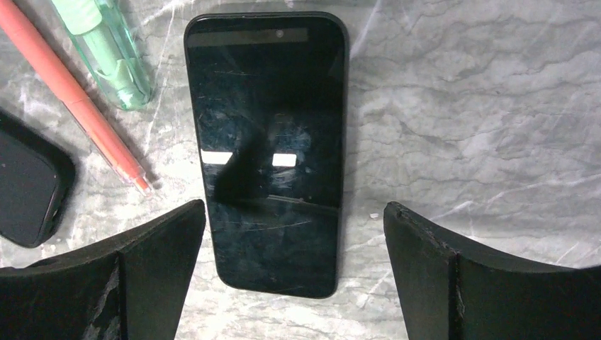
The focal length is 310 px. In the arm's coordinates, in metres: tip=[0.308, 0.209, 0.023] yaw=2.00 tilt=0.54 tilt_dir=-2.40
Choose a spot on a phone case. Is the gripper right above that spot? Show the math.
Phone case: at (36, 166)
Spot straight below the gripper: (296, 201)
Error right in the picture ≈ -0.143 m
Error up in the picture ≈ 0.015 m
Picture right, in the arm's axes = (cos(yaw), sin(yaw)) = (cos(2.00), sin(2.00)) = (-0.416, 0.909)
Picture up, in the arm's axes = (-sin(yaw), cos(yaw)) = (-0.909, -0.416)
Move = error right × picture right + error up × picture up = -0.143 × (-0.416, 0.909) + 0.015 × (-0.909, -0.416) = (0.046, -0.136) m
Target = tip + move = (0.308, 0.209) + (0.046, -0.136) = (0.354, 0.073) m
Distance to move = √(0.046² + (-0.136)²) = 0.144 m
Lined up (within 0.02 m)? 0.144 ≥ 0.02, so no
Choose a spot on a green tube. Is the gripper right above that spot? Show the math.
Green tube: at (91, 17)
Spot straight below the gripper: (296, 201)
Error right in the picture ≈ -0.087 m
Error up in the picture ≈ 0.086 m
Picture right, in the arm's axes = (cos(yaw), sin(yaw)) = (cos(2.00), sin(2.00)) = (-0.416, 0.909)
Picture up, in the arm's axes = (-sin(yaw), cos(yaw)) = (-0.909, -0.416)
Move = error right × picture right + error up × picture up = -0.087 × (-0.416, 0.909) + 0.086 × (-0.909, -0.416) = (-0.042, -0.115) m
Target = tip + move = (0.308, 0.209) + (-0.042, -0.115) = (0.266, 0.094) m
Distance to move = √((-0.042)² + (-0.115)²) = 0.122 m
Lined up (within 0.02 m)? 0.122 ≥ 0.02, so no
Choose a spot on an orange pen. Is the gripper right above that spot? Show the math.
Orange pen: at (27, 40)
Spot straight below the gripper: (296, 201)
Error right in the picture ≈ -0.125 m
Error up in the picture ≈ 0.077 m
Picture right, in the arm's axes = (cos(yaw), sin(yaw)) = (cos(2.00), sin(2.00)) = (-0.416, 0.909)
Picture up, in the arm's axes = (-sin(yaw), cos(yaw)) = (-0.909, -0.416)
Move = error right × picture right + error up × picture up = -0.125 × (-0.416, 0.909) + 0.077 × (-0.909, -0.416) = (-0.018, -0.146) m
Target = tip + move = (0.308, 0.209) + (-0.018, -0.146) = (0.290, 0.063) m
Distance to move = √((-0.018)² + (-0.146)²) = 0.147 m
Lined up (within 0.02 m)? 0.147 ≥ 0.02, so no
